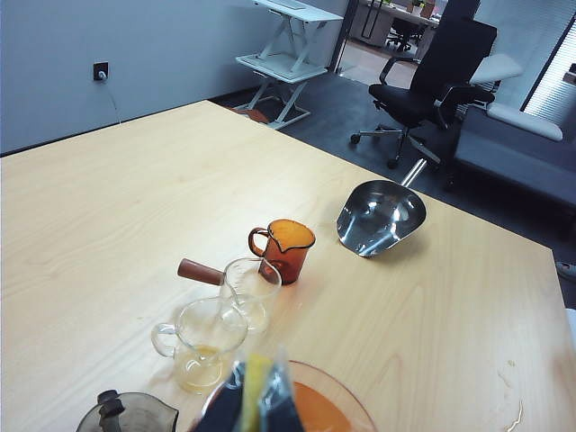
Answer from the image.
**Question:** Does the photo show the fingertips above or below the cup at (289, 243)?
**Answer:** below

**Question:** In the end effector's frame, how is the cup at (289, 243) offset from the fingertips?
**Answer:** 0.1 cm to the left / 17.7 cm down / 33.5 cm forward

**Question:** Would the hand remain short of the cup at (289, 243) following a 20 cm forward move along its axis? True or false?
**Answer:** true

